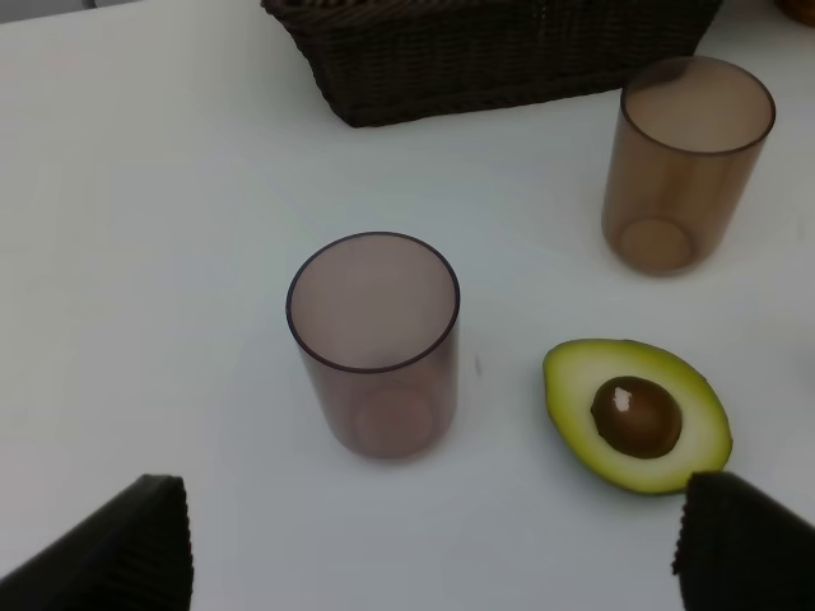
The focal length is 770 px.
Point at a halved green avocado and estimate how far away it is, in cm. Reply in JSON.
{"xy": [636, 413], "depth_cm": 34.1}
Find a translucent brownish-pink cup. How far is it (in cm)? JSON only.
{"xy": [375, 345], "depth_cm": 39.7}
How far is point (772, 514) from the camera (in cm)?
9.5
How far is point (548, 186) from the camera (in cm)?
48.3
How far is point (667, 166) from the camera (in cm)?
36.2
